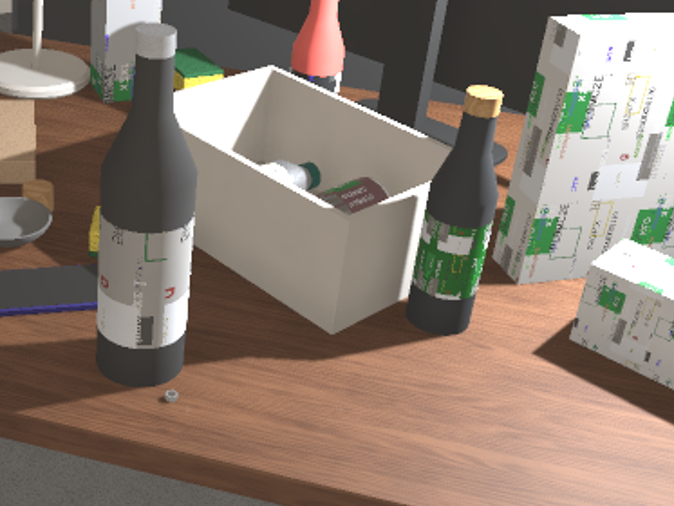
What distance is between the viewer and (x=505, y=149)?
4.510ft

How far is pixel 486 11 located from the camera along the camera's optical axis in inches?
48.50

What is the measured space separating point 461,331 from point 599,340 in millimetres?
122

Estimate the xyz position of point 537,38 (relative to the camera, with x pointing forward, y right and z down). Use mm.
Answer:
(1209, 218, -235)

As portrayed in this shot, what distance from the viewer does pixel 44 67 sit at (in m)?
1.405

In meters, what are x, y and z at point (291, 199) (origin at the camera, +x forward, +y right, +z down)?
(0.976, -0.041, -0.048)

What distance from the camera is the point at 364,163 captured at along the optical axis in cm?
116.9

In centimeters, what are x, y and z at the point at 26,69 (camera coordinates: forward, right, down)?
(139.2, -41.5, -24.6)

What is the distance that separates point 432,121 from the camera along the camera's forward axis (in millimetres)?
1422

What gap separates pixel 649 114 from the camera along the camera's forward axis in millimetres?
1061

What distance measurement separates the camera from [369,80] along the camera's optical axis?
1.707 meters

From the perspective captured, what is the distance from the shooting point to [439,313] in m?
1.007

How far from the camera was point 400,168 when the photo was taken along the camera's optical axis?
1137 millimetres
